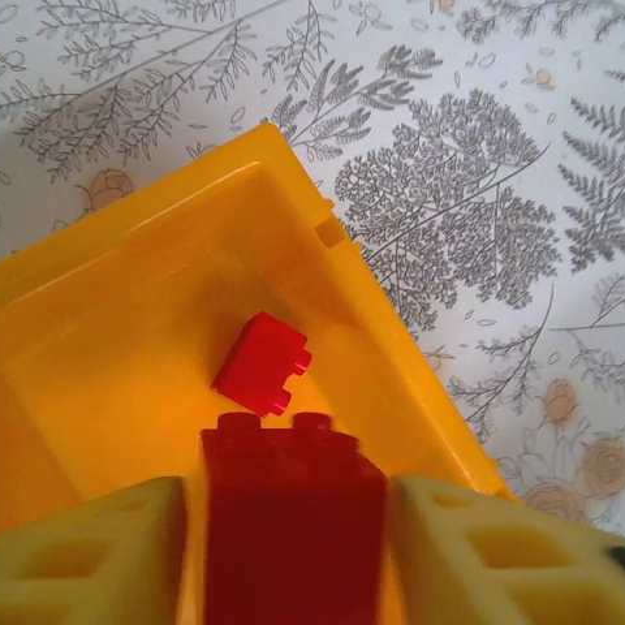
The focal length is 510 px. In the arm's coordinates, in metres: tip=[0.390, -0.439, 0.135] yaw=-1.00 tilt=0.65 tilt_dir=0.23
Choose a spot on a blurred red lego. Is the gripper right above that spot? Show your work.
Blurred red lego: pixel (296, 554)
Spot straight below the gripper: (290, 498)
Offset right in the picture: about -0.001 m
Offset up in the picture: about -0.008 m
Picture right, in the arm's axes = (cos(yaw), sin(yaw)) = (cos(-1.00), sin(-1.00)) = (0.540, -0.841)
Picture up, in the arm's axes = (-sin(yaw), cos(yaw)) = (0.841, 0.540)
Move = offset right * picture right + offset up * picture up = -0.001 * (0.540, -0.841) + (-0.008) * (0.841, 0.540) = (-0.007, -0.003) m
Goal = tip + move = (0.390, -0.439) + (-0.007, -0.003) = (0.383, -0.442) m
Length of the move = sqrt((-0.007)^2 + (-0.003)^2) = 0.008 m
Lined up (within 0.02 m)? 0.008 < 0.02, so yes
